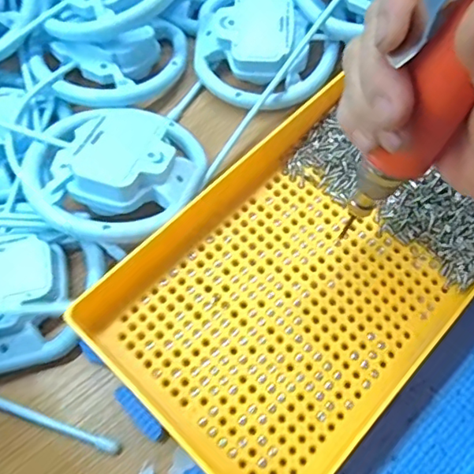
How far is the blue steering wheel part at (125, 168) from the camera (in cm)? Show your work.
Edge pixels: (18, 175), (203, 175)
True size ≈ 10.9 cm
Apparent size = 203 − 18 = 185 px
Focal length ≈ 550 px
Depth = focal length × true size / apparent size = 550 × 10.9 / 185 = 32.4 cm
